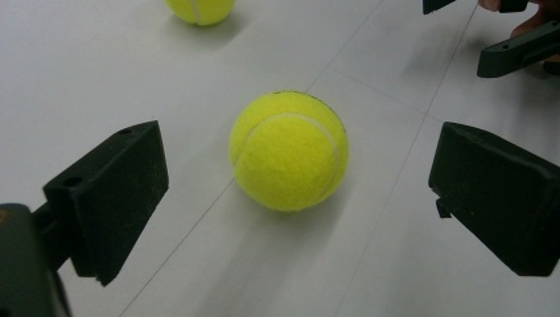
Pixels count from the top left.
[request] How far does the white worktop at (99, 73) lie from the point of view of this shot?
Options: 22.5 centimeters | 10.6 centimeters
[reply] 22.5 centimeters
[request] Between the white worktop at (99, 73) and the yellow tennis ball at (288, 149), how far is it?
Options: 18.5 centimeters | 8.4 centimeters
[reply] 18.5 centimeters
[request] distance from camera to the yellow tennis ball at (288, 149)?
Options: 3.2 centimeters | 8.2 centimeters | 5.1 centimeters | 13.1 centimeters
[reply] 13.1 centimeters
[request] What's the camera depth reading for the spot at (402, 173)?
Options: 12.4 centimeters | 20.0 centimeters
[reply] 20.0 centimeters
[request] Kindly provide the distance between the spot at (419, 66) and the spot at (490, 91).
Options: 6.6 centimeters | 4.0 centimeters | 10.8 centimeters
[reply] 6.6 centimeters
